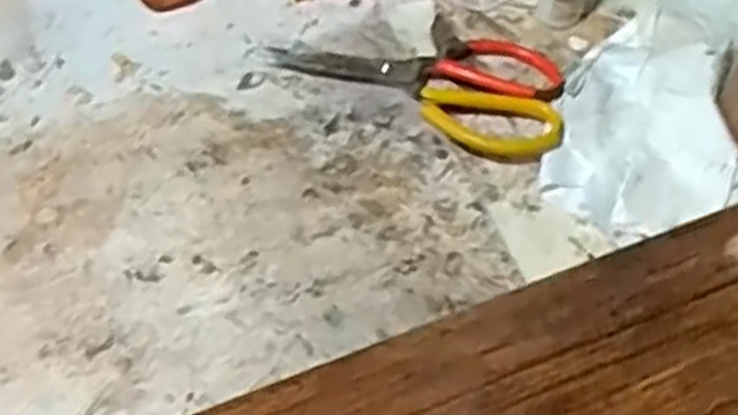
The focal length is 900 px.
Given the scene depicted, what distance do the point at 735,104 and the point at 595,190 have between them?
10.5 cm

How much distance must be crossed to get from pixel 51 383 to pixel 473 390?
237 millimetres

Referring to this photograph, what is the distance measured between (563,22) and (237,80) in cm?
23.9

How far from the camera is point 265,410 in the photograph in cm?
38.5

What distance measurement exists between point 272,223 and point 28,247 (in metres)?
0.140

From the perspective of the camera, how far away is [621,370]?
0.389 m

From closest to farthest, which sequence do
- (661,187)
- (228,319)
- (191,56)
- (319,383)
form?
1. (319,383)
2. (228,319)
3. (661,187)
4. (191,56)

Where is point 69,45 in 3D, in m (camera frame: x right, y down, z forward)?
(-0.205, -0.112, 0.637)

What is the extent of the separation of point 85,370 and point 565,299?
25.9 cm

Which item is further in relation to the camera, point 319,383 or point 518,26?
point 518,26

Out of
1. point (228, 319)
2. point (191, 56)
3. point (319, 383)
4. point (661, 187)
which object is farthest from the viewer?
point (191, 56)

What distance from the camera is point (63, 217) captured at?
0.554 m

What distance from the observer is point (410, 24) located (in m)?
0.669

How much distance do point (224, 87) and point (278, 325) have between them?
18.3cm

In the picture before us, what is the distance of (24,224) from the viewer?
55.1 centimetres

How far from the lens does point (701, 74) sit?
578mm

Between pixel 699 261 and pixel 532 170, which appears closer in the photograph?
pixel 699 261

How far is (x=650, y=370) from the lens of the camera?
0.389 meters

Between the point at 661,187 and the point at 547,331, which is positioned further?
the point at 661,187

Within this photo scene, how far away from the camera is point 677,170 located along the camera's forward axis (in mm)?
575

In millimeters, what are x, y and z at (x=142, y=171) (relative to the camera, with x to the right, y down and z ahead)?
(-140, -23, 573)

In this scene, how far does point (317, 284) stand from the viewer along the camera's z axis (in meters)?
0.521

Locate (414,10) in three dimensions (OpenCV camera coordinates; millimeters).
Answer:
(34, -148, 673)
